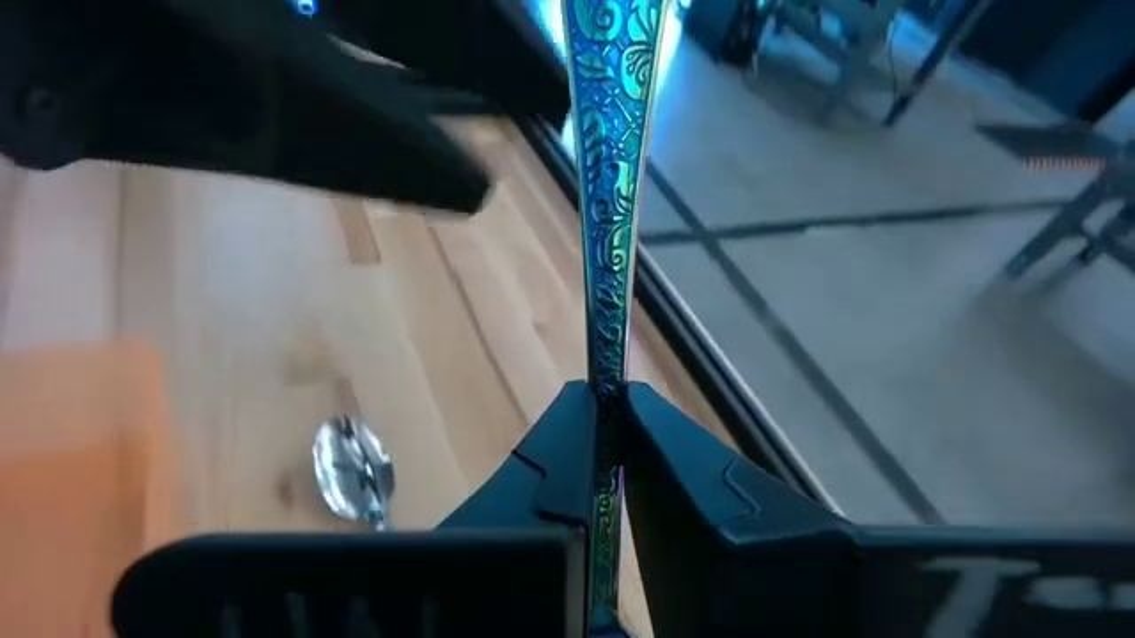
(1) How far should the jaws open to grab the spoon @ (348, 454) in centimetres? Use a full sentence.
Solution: To grasp the spoon @ (348, 454), the gripper must open about 3.8 centimeters.
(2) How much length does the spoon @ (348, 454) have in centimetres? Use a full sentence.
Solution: A ruler laid along the spoon @ (348, 454) would read about 6.1 centimeters.
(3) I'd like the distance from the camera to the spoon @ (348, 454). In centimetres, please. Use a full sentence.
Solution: The camera is separated from the spoon @ (348, 454) by 31.5 centimeters.
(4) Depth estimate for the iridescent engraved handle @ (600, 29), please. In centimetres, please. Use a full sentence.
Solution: Relative to the camera, the iridescent engraved handle @ (600, 29) sits at a depth of 7.8 centimeters.
